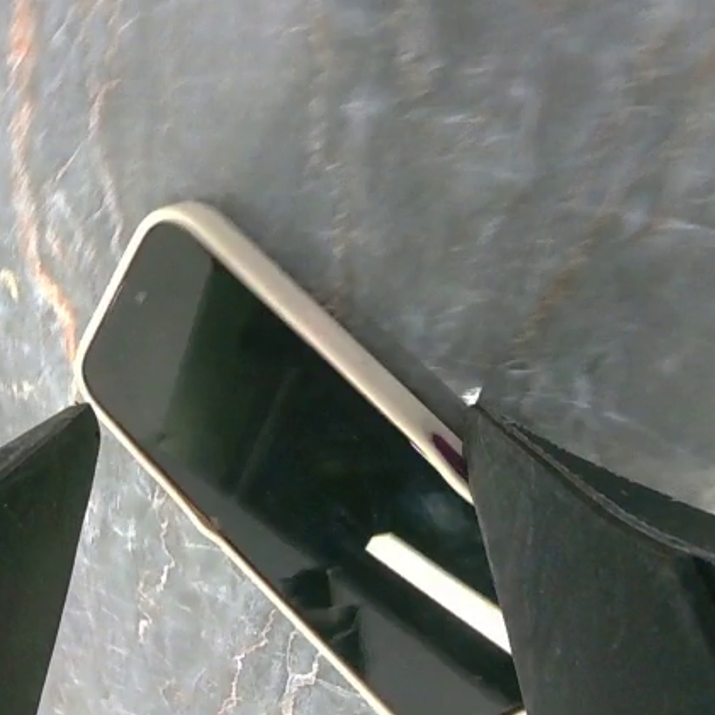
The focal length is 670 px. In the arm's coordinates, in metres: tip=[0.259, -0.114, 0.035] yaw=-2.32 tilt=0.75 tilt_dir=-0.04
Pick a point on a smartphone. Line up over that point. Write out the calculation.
Smartphone: pixel (292, 488)
Where the gripper would land: (314, 394)
Error right in the picture ~ -0.006 m
Error up in the picture ~ -0.029 m
Picture right, in the arm's axes = (cos(yaw), sin(yaw)) = (cos(-2.32), sin(-2.32)) = (-0.681, -0.732)
Picture up, in the arm's axes = (-sin(yaw), cos(yaw)) = (0.732, -0.681)
Move = error right * picture right + error up * picture up = -0.006 * (-0.681, -0.732) + (-0.029) * (0.732, -0.681) = (-0.017, 0.024) m
New position = tip + move = (0.259, -0.114) + (-0.017, 0.024) = (0.242, -0.090) m
Distance to move = sqrt((-0.017)**2 + 0.024**2) = 0.029 m
Already lined up (within 0.02 m)? 0.029 >= 0.02, so no
